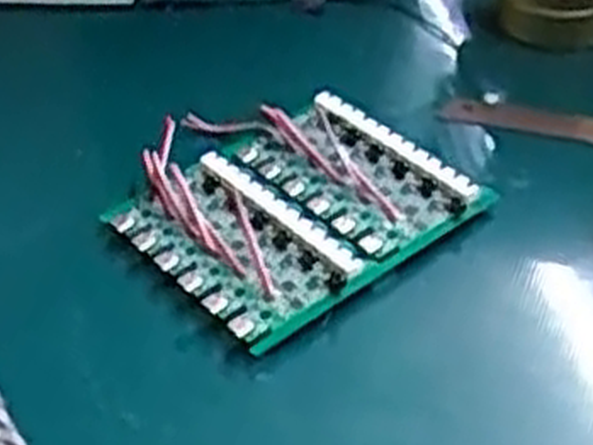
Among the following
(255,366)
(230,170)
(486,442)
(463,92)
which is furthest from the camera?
(463,92)

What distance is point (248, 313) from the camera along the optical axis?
1.437 feet

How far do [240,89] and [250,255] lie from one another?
4.74 inches

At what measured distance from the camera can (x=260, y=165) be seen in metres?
0.506

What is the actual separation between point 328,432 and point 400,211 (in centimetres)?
10.4

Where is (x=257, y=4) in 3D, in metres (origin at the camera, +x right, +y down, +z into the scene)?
(-0.021, -0.116, 0.627)

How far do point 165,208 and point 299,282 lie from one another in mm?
70

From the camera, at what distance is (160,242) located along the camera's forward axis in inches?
18.61

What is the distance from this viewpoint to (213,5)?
62.6cm

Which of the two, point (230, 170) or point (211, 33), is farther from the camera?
point (211, 33)

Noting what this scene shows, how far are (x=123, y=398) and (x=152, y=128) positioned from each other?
166 millimetres

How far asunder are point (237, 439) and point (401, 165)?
0.467 ft

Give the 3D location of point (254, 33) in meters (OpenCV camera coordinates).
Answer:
(-0.022, -0.098, 0.611)

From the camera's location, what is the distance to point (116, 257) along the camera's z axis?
1.601 feet

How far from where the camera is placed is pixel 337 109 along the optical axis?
0.523 metres

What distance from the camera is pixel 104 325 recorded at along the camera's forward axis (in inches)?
18.51

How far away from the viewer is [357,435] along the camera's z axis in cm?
40.9

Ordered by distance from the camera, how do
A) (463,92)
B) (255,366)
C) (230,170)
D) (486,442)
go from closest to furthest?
(486,442), (255,366), (230,170), (463,92)

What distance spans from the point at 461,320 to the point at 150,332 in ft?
0.389

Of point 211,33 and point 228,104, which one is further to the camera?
point 211,33

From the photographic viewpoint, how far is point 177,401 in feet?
1.400

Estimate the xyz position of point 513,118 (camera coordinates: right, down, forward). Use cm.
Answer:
(9.9, -4.7, 53.3)

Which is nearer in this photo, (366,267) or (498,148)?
(366,267)
